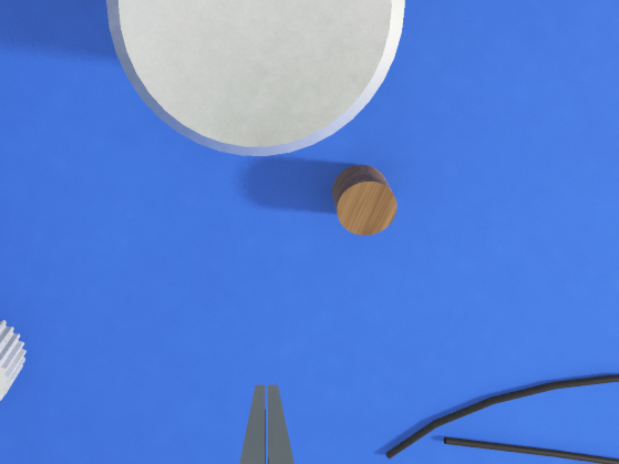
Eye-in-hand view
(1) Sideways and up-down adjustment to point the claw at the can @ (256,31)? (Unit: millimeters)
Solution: left: 3 mm / up: 103 mm
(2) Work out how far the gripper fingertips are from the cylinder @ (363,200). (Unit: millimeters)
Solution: ~115 mm
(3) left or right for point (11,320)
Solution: left
